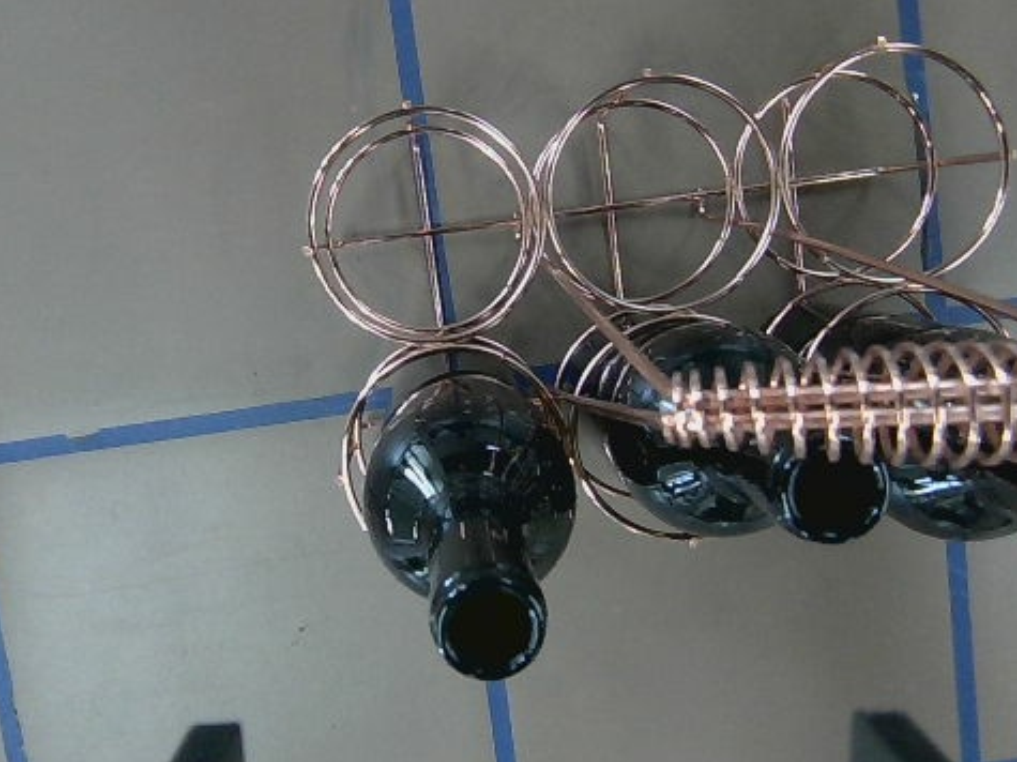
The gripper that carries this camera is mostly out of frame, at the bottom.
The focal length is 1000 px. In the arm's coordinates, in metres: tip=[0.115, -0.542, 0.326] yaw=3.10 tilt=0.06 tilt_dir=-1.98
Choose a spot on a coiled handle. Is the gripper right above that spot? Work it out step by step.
Coiled handle: at (911, 403)
Spot straight below the gripper: (511, 598)
Error right in the picture ≈ 0.063 m
Error up in the picture ≈ 0.051 m
Picture right, in the arm's axes = (cos(yaw), sin(yaw)) = (cos(3.10), sin(3.10)) = (-0.999, 0.042)
Picture up, in the arm's axes = (-sin(yaw), cos(yaw)) = (-0.042, -0.999)
Move = error right × picture right + error up × picture up = 0.063 × (-0.999, 0.042) + 0.051 × (-0.042, -0.999) = (-0.065, -0.048) m
Goal = tip + move = (0.115, -0.542) + (-0.065, -0.048) = (0.050, -0.590) m
Length of the move = √((-0.065)² + (-0.048)²) = 0.081 m
Lined up (within 0.02 m)? 0.081 ≥ 0.02, so no
